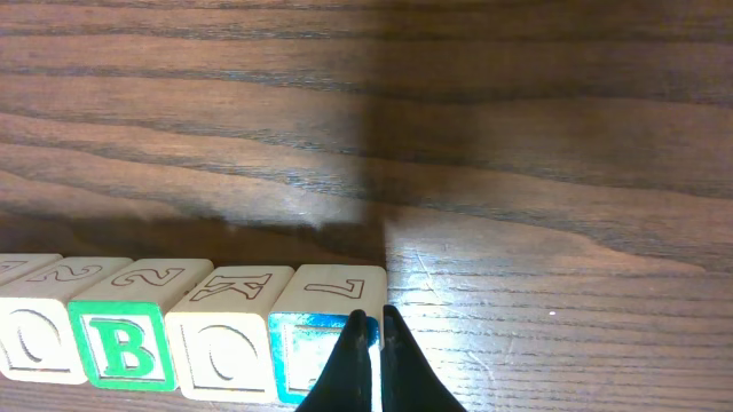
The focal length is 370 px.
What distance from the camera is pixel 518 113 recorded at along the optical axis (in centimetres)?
10.6

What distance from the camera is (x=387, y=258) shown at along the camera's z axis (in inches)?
4.85

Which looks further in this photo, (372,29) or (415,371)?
(372,29)

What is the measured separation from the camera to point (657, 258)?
0.366ft

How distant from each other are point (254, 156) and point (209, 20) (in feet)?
0.139

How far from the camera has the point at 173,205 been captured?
5.04 inches

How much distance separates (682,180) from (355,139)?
0.095 meters

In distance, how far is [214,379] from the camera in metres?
0.106

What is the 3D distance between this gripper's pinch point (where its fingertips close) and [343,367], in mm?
29

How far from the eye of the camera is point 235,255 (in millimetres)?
130

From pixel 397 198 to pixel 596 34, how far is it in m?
0.070

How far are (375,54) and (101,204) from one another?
109mm

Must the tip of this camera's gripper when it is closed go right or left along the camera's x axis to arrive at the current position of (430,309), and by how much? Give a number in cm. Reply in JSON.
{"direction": "right", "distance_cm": 2.3}

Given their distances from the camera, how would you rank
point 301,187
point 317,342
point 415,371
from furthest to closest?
point 301,187
point 317,342
point 415,371

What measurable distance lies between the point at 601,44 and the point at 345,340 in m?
0.101

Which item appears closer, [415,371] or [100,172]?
[415,371]

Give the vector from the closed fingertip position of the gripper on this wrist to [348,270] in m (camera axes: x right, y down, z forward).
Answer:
(-0.004, -0.013, 0.026)

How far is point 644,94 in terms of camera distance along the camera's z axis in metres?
0.101

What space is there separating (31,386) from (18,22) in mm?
147

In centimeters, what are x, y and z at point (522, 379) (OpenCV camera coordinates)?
(5.6, 6.1, 12.8)

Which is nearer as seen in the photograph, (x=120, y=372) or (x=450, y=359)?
(x=120, y=372)

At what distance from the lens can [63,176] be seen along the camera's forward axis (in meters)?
0.131

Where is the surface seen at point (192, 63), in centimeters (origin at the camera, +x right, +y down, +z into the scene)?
(-5.3, -4.4, 11.4)

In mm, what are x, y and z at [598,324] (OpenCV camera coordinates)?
(77, 39, 120)

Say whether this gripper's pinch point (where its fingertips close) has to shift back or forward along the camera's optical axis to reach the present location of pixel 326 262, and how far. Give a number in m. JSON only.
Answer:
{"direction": "forward", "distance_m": 0.031}

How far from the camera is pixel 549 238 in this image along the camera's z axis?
11.4 centimetres

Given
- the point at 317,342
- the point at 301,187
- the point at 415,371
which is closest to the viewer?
the point at 415,371
